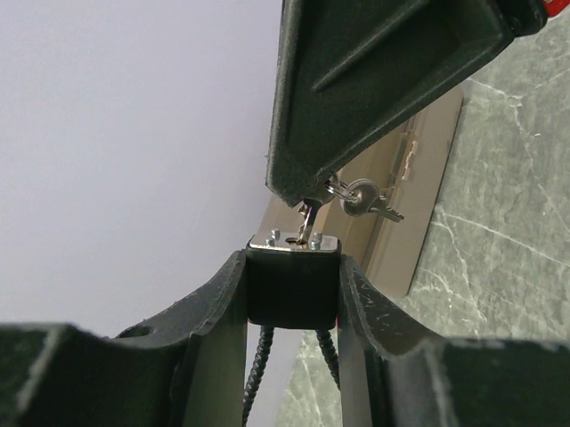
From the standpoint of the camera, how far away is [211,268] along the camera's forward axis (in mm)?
732

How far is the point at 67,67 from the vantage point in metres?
0.63

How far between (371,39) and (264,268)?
80 millimetres

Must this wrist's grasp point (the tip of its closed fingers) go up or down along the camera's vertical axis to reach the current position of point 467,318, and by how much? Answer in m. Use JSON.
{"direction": "down", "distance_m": 0.127}

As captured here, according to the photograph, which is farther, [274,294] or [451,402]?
[274,294]

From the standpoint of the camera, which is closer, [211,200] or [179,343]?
[179,343]

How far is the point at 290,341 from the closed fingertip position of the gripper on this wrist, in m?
0.70

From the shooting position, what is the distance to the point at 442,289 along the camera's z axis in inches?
22.25

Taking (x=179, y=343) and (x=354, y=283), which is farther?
(x=354, y=283)

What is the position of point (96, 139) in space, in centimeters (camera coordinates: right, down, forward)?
(-30.4, -12.1, 64.7)

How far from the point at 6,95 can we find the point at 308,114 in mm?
647

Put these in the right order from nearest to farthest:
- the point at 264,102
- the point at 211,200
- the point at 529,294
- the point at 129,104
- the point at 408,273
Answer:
the point at 529,294 < the point at 408,273 < the point at 129,104 < the point at 211,200 < the point at 264,102

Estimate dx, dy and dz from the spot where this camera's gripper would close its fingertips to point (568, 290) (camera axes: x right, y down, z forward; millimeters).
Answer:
(323, 71, 267)

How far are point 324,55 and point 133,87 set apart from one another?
2.126 feet

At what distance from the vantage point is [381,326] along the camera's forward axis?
0.08 metres

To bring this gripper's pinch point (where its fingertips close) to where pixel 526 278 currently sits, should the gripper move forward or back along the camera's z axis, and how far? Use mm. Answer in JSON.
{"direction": "forward", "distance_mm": 315}

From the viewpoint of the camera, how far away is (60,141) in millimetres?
623

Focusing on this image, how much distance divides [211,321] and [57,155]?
2.117 ft

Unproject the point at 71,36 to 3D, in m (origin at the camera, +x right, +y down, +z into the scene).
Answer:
(-0.337, -0.281, 0.634)

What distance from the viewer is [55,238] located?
0.62m

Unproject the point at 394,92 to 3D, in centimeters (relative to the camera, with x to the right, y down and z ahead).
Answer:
(3.4, -3.7, 11.5)

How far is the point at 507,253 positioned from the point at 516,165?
0.14m

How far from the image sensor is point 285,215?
0.63 meters

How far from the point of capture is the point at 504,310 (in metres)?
0.47

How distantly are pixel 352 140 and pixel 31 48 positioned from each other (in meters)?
0.67

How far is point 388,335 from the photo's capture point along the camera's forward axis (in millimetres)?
72

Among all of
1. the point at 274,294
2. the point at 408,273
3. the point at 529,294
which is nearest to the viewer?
the point at 274,294
